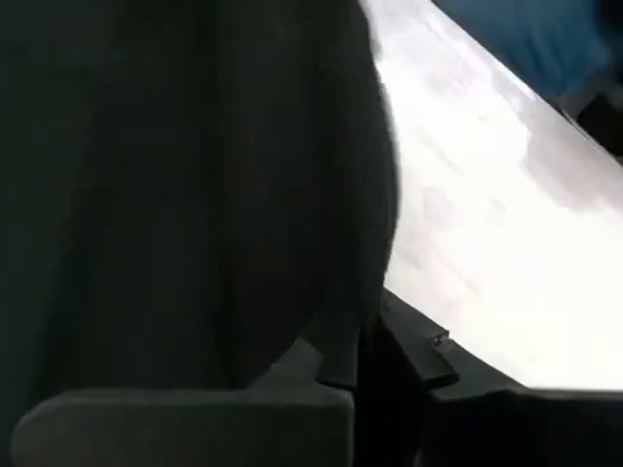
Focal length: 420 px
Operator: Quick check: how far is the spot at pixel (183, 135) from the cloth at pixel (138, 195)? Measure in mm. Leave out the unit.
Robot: 32
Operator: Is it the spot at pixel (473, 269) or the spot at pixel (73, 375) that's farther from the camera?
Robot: spot at pixel (473, 269)
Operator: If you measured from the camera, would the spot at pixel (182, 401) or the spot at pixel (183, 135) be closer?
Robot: spot at pixel (182, 401)
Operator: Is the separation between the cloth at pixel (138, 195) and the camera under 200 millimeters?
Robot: Yes
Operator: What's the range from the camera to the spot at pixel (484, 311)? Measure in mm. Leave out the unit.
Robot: 179
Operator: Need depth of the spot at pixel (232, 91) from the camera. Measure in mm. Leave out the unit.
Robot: 178
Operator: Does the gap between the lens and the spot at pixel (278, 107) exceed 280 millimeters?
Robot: No
